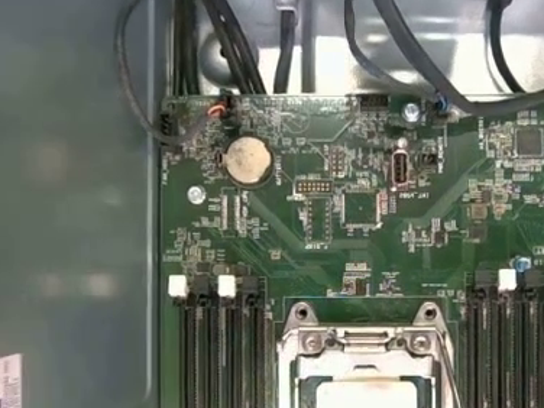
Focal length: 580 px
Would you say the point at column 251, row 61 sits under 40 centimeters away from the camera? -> Yes.
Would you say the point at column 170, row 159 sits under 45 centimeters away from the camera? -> Yes.
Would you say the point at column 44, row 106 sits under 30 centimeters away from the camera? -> Yes.
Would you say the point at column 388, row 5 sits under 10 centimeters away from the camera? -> No.
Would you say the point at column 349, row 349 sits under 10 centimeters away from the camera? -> No.
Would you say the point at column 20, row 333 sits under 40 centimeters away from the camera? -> Yes.
